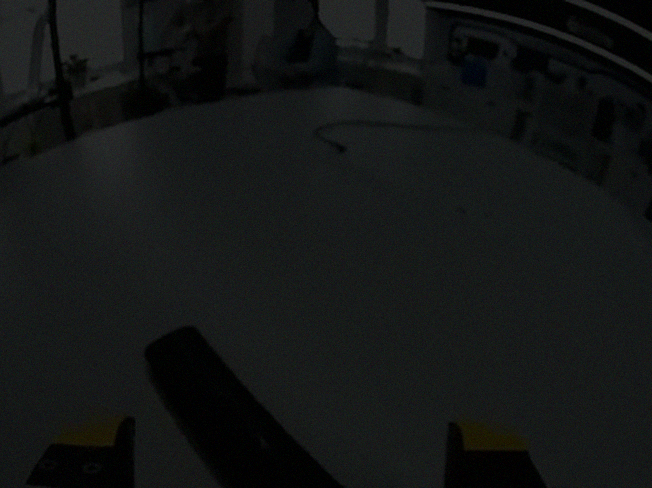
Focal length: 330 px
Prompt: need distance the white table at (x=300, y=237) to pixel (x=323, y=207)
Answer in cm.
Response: 6.0

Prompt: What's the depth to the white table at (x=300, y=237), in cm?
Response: 28.6

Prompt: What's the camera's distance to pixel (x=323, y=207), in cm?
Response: 33.4

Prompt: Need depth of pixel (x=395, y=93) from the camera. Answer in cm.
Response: 301.6

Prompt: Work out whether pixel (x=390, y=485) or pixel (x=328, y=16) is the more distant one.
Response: pixel (x=328, y=16)

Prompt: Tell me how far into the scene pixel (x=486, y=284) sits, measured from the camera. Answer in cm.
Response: 25.8

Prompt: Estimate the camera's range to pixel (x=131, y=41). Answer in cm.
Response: 290.6

